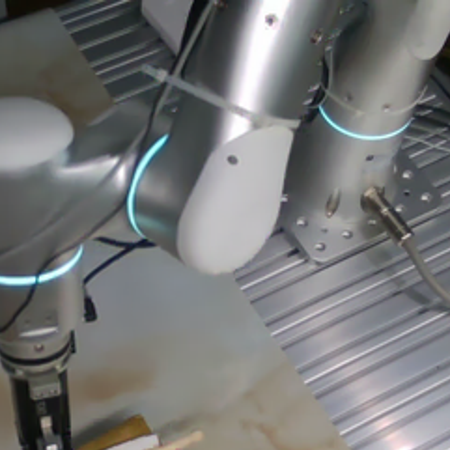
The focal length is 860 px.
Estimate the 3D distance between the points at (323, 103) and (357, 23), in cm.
12.2
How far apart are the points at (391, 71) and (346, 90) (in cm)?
6.3
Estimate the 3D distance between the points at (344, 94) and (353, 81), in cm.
2.6
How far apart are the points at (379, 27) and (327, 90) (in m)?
0.128
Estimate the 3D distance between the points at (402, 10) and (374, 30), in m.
0.054
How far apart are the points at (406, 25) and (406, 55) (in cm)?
4.8
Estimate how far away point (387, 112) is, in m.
1.044
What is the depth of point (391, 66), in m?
0.977
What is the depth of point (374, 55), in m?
0.975
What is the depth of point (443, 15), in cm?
90.6
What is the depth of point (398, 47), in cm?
95.3
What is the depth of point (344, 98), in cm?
104.3
